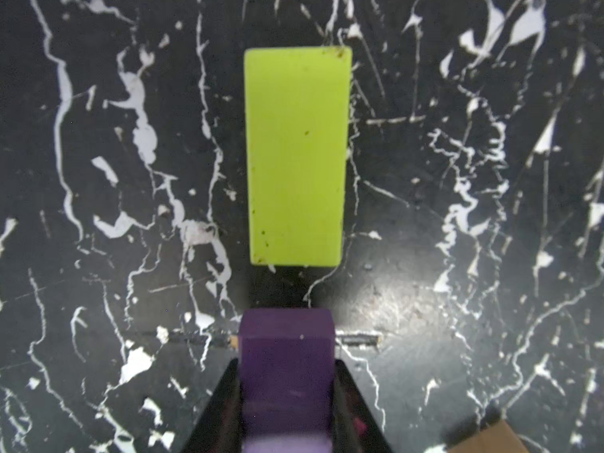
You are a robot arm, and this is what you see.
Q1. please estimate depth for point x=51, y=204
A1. 0.102 m

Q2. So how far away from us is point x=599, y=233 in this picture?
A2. 0.098 m

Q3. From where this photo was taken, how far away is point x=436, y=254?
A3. 0.102 m

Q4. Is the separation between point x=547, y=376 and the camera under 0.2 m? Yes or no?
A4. yes

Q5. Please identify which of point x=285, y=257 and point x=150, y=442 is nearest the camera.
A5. point x=285, y=257

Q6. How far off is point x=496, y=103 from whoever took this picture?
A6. 0.088 m

